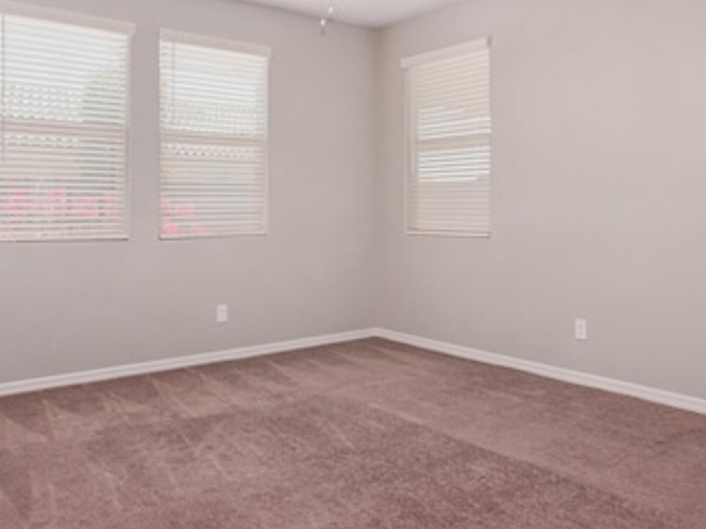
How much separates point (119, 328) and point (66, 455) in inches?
58.3

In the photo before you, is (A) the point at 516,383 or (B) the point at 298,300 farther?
(B) the point at 298,300

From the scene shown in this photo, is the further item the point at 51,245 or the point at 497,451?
the point at 51,245

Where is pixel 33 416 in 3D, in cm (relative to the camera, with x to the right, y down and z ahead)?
(-172, 80, 364)

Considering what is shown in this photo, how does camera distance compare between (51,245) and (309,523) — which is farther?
(51,245)

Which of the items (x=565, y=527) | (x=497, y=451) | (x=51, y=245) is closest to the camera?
(x=565, y=527)

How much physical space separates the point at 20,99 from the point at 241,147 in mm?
1585

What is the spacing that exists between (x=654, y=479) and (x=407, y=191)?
3170 millimetres

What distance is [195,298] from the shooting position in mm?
4831

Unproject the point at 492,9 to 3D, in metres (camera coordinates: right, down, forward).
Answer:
(1.01, -1.86, 4.79)

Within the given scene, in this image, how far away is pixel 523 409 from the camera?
388cm

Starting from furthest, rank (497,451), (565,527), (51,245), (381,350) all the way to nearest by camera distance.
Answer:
(381,350)
(51,245)
(497,451)
(565,527)

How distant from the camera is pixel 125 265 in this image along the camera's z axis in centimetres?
447

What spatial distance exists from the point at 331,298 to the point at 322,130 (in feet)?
4.58

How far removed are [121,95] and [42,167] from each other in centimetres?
71

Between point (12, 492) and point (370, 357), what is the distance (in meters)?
2.86

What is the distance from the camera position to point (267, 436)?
11.1ft

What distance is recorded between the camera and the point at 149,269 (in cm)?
459

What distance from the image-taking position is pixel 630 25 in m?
4.03

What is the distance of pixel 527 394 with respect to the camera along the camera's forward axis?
4.19 metres

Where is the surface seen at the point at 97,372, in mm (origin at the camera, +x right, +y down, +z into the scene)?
(-1668, 690, 4391)

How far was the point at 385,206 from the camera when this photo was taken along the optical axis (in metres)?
5.79

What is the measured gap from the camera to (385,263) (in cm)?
584
